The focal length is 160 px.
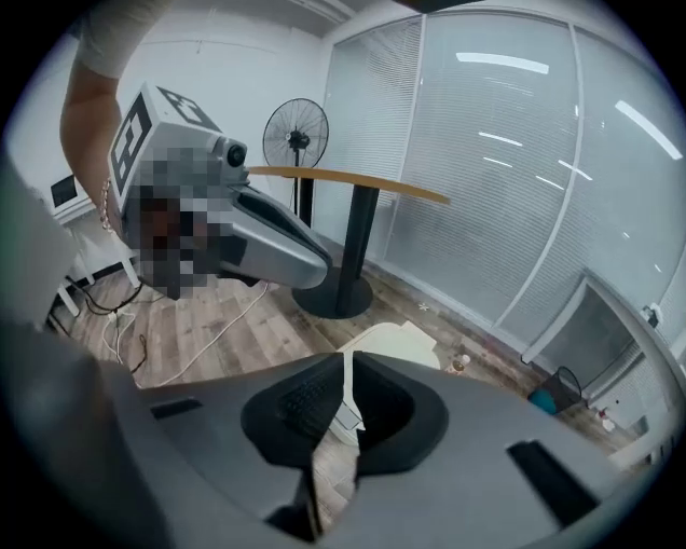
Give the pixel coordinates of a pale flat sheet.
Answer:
[395, 342]

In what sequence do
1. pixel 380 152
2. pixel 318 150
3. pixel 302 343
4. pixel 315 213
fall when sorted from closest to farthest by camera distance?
1. pixel 302 343
2. pixel 380 152
3. pixel 318 150
4. pixel 315 213

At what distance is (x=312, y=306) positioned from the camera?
3.199 ft

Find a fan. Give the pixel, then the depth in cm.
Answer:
(297, 133), 124.9 cm

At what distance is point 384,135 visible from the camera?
105.0 centimetres

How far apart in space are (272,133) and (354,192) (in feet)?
4.571

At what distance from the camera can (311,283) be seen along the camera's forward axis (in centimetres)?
11.0

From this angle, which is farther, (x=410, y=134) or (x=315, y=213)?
(x=315, y=213)

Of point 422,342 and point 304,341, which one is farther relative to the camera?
point 304,341

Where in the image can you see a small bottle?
(460,361)

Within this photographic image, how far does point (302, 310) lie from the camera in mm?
952

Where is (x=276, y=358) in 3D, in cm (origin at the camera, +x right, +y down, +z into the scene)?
(-30.9, 39.0, 68.4)

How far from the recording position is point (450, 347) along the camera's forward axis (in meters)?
0.838

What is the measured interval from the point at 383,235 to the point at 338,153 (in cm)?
95.9

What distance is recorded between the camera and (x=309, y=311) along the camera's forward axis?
944mm

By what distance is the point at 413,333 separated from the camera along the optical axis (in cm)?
42.9

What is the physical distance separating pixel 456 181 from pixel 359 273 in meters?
0.946

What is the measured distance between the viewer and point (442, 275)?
1.137m

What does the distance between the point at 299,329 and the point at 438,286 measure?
1.073 m

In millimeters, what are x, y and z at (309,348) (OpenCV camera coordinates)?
(-167, 365, 754)
